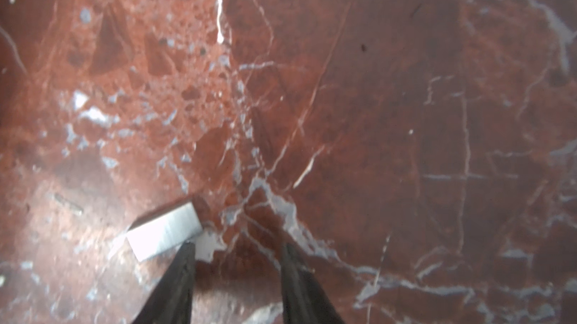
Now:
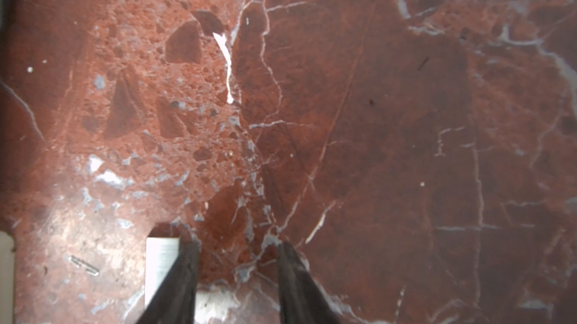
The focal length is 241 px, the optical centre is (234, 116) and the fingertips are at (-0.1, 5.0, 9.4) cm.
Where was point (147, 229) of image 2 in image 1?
[133, 169]
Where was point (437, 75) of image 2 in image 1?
[429, 22]
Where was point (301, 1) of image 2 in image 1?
out of view
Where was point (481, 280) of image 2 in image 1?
[465, 229]
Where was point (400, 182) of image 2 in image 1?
[389, 129]
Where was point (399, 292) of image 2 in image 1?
[385, 238]
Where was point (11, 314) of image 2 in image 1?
out of view
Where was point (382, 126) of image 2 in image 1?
[373, 72]
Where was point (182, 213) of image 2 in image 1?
[169, 153]
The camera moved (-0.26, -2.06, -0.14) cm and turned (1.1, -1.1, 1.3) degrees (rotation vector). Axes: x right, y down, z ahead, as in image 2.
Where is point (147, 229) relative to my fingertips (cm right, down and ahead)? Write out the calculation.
Same point in image 1: (133, 169)
Lens distortion: small
Corrected for the turn = (133, 169) rotated by (-1.1, 1.1, -1.3) degrees = (139, 176)
Parallax in y = 176 - 229 = -53 px
Pixels from centre = 176 - 116 = 60 px
Depth = (focal length * move down - pixels from centre * move ahead) / parallax = (241 * (-2.06) - 60 * (-0.14)) / (-53) = (-496.46 - (-8.4)) / (-53) = -488.06 / (-53) = 9.2 cm
Right of the camera: about -3.3 cm
Down from the camera: about 4.1 cm
From the fingertips = (right, down, depth) - fingertips = (-3.3, 4.1, 9.2) - (-0.1, 5.0, 9.4) = (-3.2, -0.9, -0.2) cm
Between the fingers? maybe
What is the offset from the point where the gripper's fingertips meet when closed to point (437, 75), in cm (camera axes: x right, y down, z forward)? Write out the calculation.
Same point in image 1: (429, 22)
Lens distortion: small
Corrected for the turn = (429, 22) rotated by (-1.1, 1.1, -1.3) degrees = (433, 21)
Parallax in y = 21 - 75 = -54 px
Pixels from centre = 21 - 116 = -95 px
Depth = (focal length * move down - pixels from centre * move ahead) / parallax = (241 * (-2.06) - (-95) * (-0.14)) / (-54) = (-496.46 - 13.3) / (-54) = -509.76 / (-54) = 9.4 cm
Right of the camera = (x - centre x) * depth / focal length = (437 - 234) * 9.4 / 241 = 7.9 cm
Down from the camera = (y - centre y) * depth / focal length = (75 - 116) * 9.4 / 241 = -1.6 cm
From the fingertips = (right, down, depth) - fingertips = (7.9, -1.6, 9.4) - (-0.1, 5.0, 9.4) = (8.0, -6.6, 0.0) cm
Between the fingers? no
